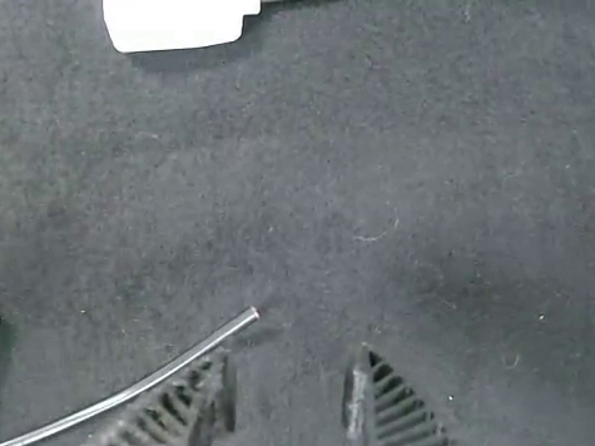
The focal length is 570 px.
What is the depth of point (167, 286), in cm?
21.2
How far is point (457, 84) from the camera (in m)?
0.208
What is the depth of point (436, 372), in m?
0.204
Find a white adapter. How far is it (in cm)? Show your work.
Location: (142, 25)
Opposite edges: (107, 26), (242, 26)
Size in pixels = 242 - 107 = 135 px
Actual size ≈ 4.8 cm
Distance = focal length * actual size / size in pixels = 570 * 4.8 / 135 = 20.3 cm
